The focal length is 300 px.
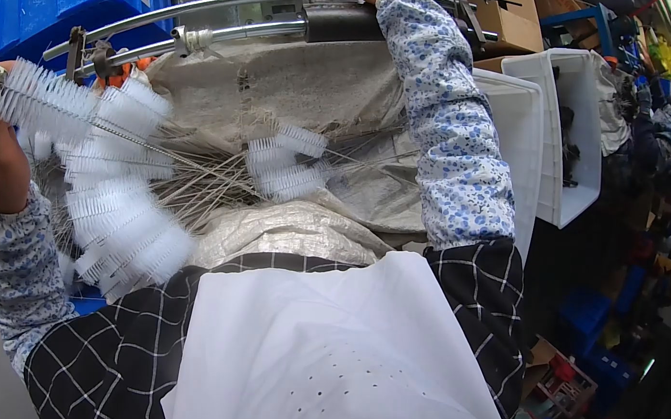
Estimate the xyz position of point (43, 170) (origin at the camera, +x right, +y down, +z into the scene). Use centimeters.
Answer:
(-66.1, -7.8, 42.3)

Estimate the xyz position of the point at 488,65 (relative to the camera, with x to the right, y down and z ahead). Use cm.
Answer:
(56.2, -48.5, 85.4)

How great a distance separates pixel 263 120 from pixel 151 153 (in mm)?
170

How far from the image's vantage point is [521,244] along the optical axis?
828 mm

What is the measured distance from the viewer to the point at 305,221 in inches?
15.02

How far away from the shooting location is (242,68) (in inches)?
14.44

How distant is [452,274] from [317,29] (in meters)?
0.288

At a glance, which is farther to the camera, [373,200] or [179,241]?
[373,200]

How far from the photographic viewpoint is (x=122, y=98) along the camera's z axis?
246 millimetres

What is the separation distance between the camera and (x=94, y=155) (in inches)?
10.45

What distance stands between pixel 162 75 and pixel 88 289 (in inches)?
25.29

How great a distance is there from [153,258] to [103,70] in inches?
9.15

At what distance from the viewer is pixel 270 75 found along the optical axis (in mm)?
393

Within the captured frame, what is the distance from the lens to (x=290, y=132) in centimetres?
40.4

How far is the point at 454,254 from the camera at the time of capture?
234 millimetres

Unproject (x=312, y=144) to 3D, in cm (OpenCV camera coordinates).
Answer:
(-3.1, -9.2, 41.6)

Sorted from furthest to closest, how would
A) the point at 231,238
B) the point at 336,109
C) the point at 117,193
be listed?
the point at 336,109 > the point at 231,238 > the point at 117,193

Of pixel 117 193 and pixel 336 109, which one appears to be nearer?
pixel 117 193

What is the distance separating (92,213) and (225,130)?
227 mm

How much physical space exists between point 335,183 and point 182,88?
28.6 centimetres

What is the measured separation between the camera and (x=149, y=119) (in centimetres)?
27.9

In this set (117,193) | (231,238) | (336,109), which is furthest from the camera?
(336,109)
